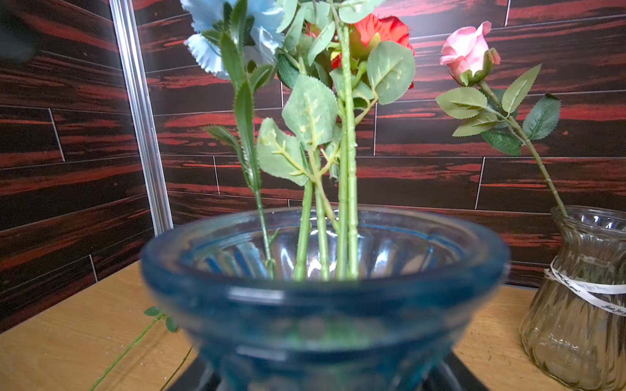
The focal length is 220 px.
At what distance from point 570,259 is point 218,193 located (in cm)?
75.3

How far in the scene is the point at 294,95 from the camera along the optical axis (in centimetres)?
14.0

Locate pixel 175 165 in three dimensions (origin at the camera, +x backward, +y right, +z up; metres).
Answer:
(-0.702, -0.453, 0.086)

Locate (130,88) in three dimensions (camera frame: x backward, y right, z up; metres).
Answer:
(-0.642, -0.548, 0.289)

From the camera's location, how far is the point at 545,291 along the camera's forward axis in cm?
31.4

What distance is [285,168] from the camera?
5.68 inches

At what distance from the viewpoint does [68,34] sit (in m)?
0.52

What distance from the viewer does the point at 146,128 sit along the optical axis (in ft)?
2.23

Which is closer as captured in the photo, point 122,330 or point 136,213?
point 122,330

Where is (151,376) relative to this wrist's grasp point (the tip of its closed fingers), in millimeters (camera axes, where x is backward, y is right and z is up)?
(-224, -243, -199)

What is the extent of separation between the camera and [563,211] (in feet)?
0.93

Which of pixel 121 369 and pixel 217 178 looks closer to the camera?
pixel 121 369

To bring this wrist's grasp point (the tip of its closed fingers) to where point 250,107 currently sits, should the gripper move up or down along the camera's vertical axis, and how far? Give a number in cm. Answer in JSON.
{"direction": "up", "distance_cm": 9.5}

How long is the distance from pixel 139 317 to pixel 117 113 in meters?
0.53

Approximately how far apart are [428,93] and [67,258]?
92.7 cm

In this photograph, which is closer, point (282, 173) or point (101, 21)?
point (282, 173)

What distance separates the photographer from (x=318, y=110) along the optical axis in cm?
13.7

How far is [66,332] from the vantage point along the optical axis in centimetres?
39.4

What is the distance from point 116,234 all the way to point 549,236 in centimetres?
109.9

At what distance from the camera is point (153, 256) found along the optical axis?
71 millimetres

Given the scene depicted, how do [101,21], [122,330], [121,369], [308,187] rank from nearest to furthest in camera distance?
[308,187] → [121,369] → [122,330] → [101,21]

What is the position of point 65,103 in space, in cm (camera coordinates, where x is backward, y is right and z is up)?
(-52.0, -59.8, 20.0)

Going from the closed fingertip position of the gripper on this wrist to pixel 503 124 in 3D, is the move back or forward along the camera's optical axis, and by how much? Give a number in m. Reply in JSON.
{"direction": "forward", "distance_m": 0.181}

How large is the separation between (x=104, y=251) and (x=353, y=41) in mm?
822

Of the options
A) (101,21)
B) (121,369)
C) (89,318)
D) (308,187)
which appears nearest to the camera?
(308,187)

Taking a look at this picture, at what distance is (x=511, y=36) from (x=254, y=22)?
0.51m

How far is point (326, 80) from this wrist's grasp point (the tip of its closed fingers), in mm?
130
